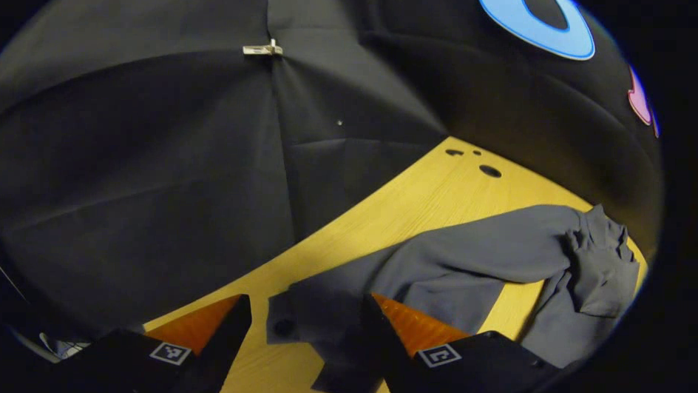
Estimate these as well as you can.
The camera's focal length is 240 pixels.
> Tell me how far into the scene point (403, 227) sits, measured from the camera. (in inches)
12.2 inches
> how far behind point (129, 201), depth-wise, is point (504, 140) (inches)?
5.4 inches
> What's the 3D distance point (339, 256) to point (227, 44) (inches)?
21.4 inches
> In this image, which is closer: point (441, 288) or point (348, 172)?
point (441, 288)
